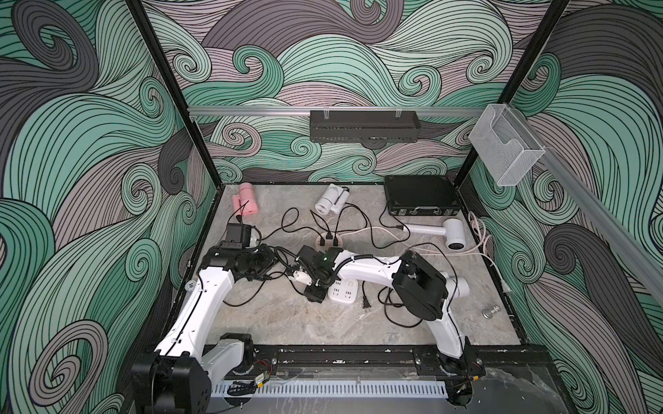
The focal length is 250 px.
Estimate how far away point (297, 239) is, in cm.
103.8
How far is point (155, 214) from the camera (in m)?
0.830
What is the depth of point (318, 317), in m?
0.834
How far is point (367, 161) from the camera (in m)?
1.190
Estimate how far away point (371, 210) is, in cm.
113.2
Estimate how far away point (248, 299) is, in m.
0.875
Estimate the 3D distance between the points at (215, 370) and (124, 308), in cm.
39.2
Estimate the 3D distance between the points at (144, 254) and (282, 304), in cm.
46.3
